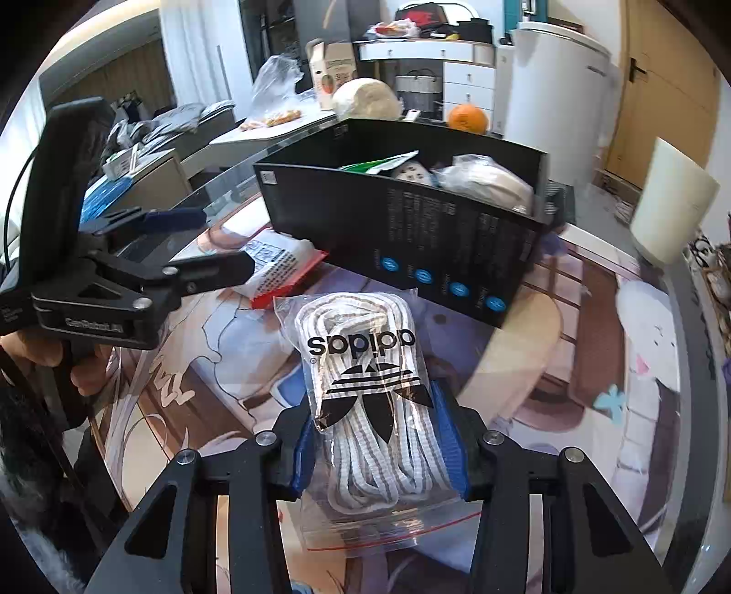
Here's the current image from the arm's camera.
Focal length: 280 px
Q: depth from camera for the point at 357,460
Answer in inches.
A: 3.5 in
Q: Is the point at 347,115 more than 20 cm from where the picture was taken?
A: yes
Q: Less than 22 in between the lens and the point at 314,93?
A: no
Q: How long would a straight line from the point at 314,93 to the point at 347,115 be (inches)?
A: 36.9 in
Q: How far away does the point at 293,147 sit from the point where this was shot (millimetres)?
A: 171 mm
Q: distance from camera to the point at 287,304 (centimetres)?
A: 12.6 cm
